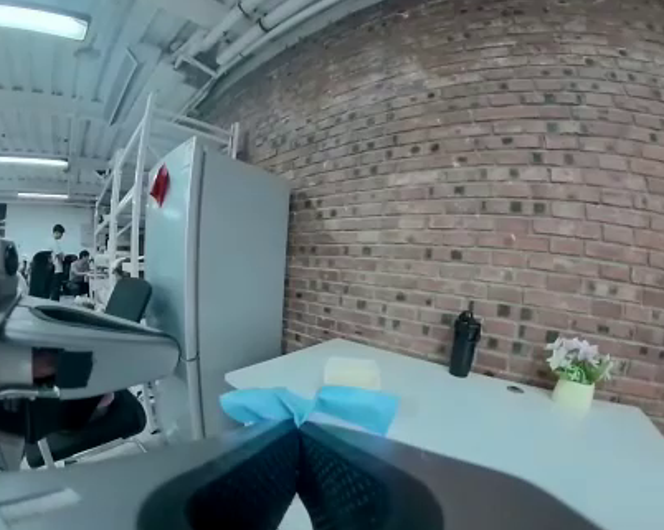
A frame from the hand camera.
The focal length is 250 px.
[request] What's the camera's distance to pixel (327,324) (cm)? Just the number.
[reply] 114.5
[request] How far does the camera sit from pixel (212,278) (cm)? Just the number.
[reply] 87.2
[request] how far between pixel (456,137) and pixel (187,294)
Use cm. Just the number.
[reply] 113.0
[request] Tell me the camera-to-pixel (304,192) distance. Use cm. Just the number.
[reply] 125.8
